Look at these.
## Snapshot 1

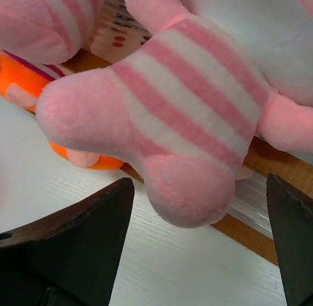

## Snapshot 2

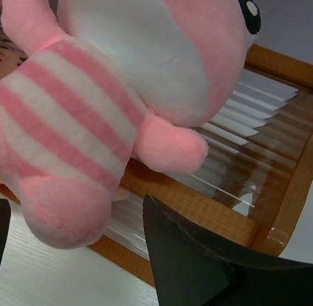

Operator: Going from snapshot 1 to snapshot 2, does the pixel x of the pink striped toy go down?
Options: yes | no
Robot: yes
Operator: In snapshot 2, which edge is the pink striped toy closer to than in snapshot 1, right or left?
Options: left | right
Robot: left
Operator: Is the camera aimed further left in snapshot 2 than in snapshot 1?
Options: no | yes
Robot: no
